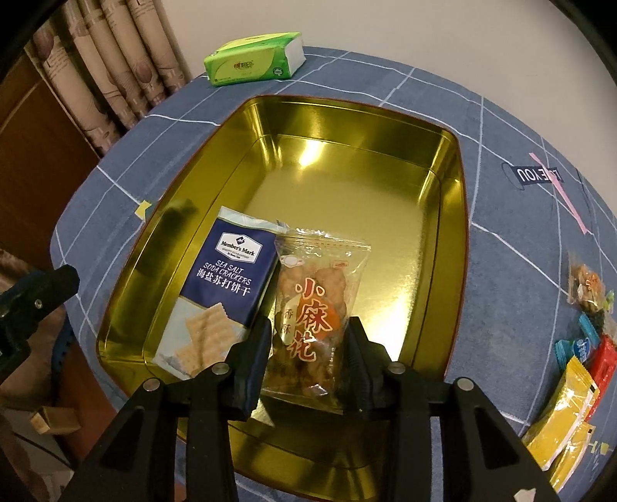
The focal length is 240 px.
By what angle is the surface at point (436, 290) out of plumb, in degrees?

2

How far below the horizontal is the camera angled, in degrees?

65

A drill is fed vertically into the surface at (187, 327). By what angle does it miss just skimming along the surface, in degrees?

87

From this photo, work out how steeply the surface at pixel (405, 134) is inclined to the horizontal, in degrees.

89

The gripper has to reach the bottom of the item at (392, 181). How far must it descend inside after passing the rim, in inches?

1.8

